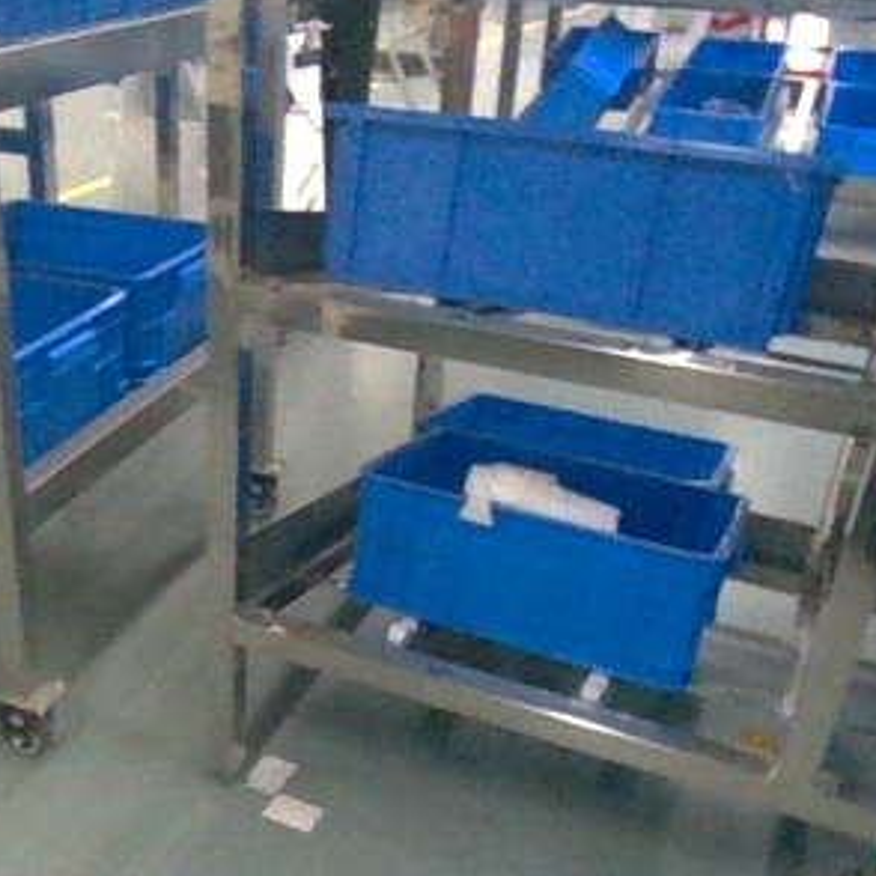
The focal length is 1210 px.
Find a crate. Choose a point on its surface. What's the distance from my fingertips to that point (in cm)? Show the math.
Where the fingertips would meet: pixel (374, 850), depth: about 10.0 cm
Crate: pixel (606, 603), depth: about 134.9 cm
Forward = object depth - fingertip depth = 134.9 - 10.0 = 124.9 cm
Right of the fingertips: about 36.7 cm
Down from the fingertips: about 0.6 cm
Straight-line distance = sqrt(forward^2 + right^2 + down^2) = sqrt(124.9^2 + 36.7^2 + 0.6^2) = 130.2 cm
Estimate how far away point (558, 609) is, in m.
1.38
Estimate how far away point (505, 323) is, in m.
1.16
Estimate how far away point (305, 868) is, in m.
1.47
